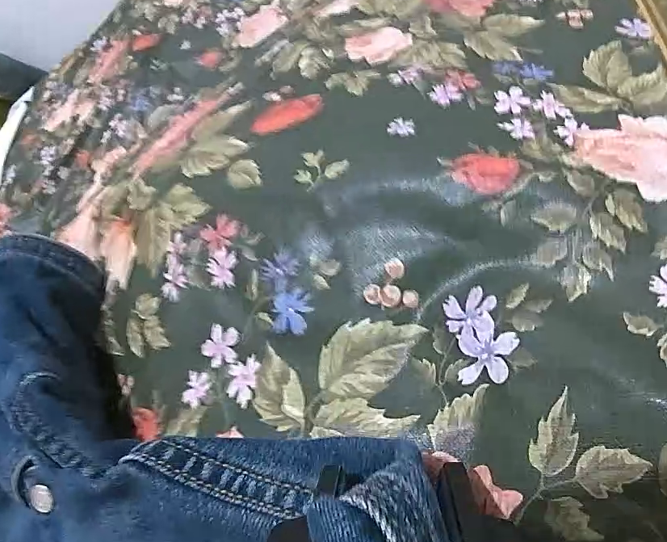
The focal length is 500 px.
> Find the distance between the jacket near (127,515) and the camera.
13.3 centimetres
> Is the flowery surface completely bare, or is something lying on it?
It isn't bare; something is lying on part of it.
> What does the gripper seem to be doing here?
It seems to be handling a denim garment, perhaps to fold or move it.
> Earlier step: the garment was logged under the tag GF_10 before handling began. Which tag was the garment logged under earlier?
The garment was logged under the tag GF_10.
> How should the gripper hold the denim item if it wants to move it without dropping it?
It should pinch a thick fold or seam of the fabric firmly and lift it slowly so it doesn't slip.
